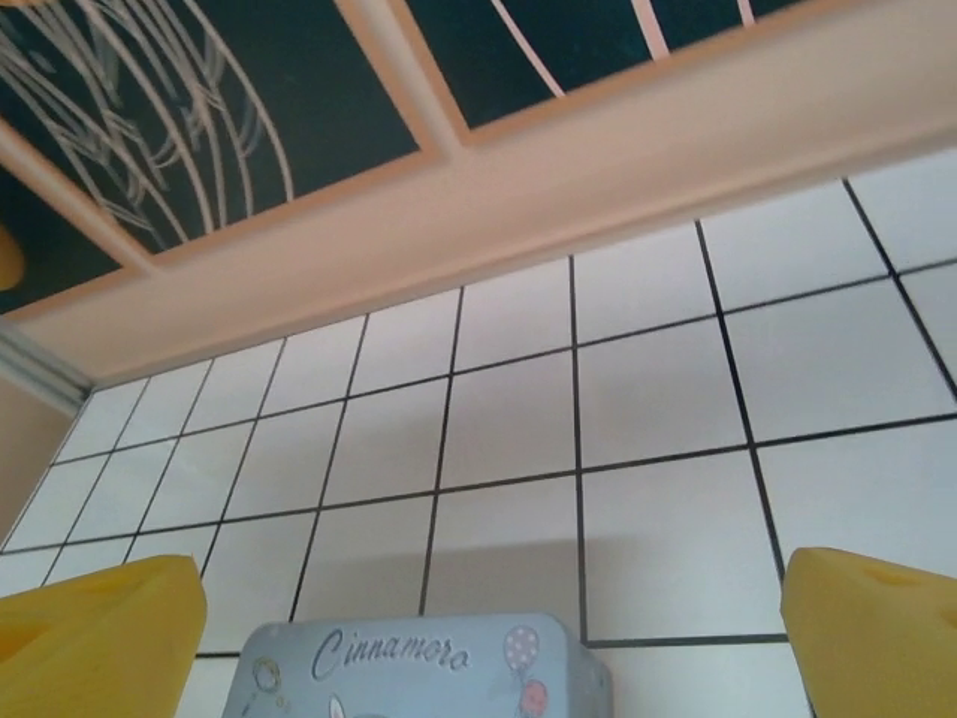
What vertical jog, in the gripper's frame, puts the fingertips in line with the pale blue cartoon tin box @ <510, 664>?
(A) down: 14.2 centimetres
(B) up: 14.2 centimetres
A
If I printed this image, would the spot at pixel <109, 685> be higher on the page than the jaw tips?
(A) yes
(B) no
B
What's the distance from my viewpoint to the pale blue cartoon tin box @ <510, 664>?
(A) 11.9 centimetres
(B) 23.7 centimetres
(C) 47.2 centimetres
B
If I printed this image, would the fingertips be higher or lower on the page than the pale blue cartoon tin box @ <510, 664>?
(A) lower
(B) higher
B
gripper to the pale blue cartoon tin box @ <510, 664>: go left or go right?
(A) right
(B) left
A
